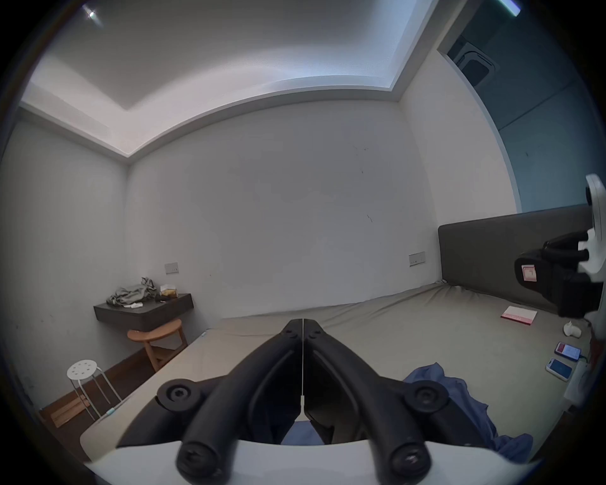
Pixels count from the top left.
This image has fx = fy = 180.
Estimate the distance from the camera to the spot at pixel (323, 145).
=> approximately 138 centimeters
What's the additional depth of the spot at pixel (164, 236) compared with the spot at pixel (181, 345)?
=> approximately 37 centimeters
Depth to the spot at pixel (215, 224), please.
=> approximately 138 centimeters
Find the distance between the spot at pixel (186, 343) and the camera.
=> approximately 106 centimeters
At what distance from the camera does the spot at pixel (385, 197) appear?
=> approximately 136 centimeters
